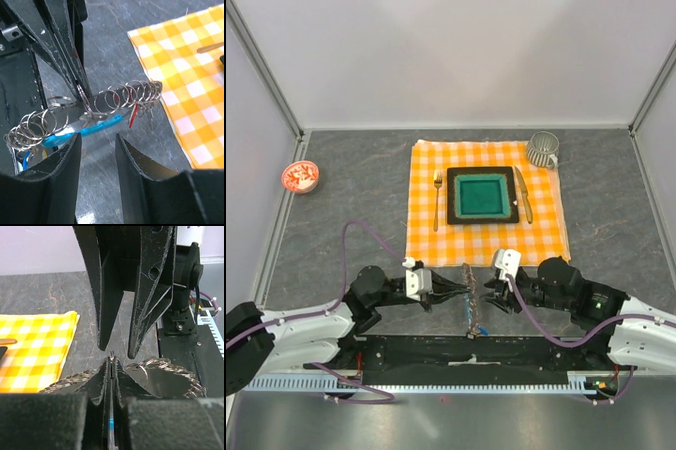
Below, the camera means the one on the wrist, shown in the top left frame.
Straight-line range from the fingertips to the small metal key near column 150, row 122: 17.5 cm.
